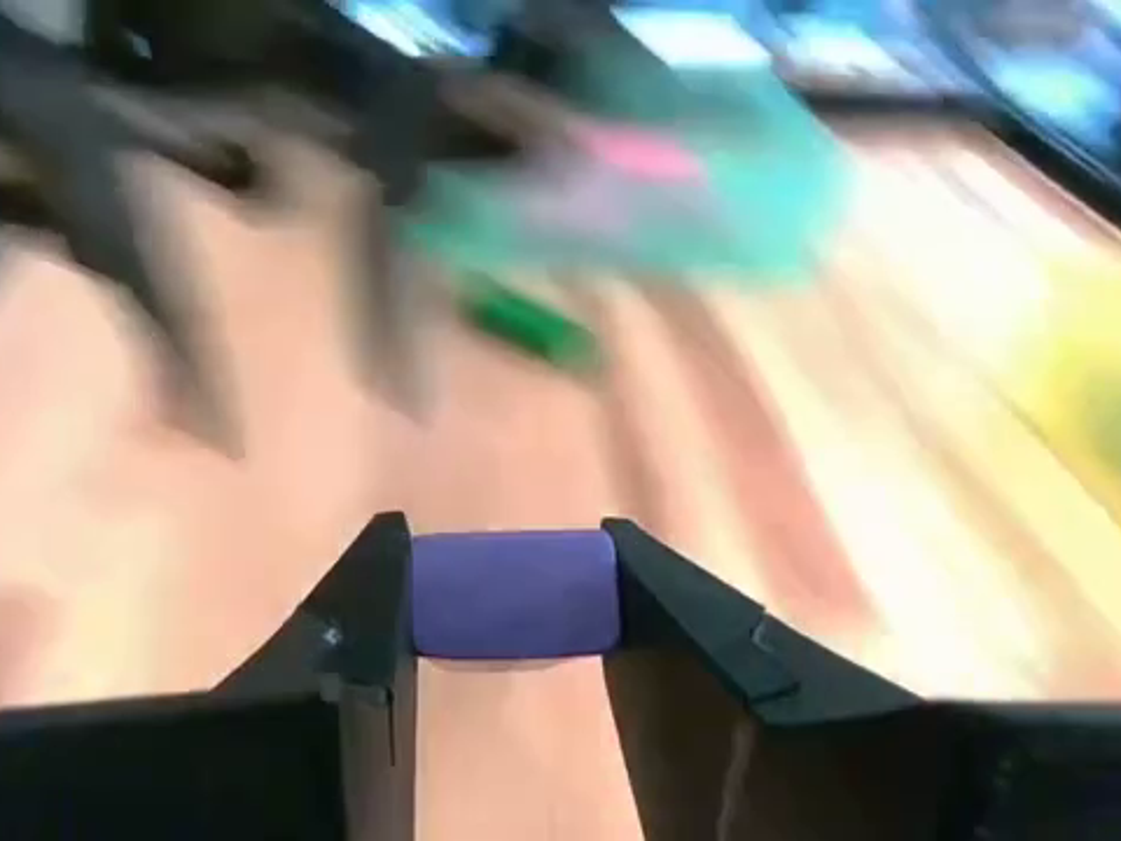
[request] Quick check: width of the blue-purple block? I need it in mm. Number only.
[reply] 14
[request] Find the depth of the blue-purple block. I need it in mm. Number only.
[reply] 82
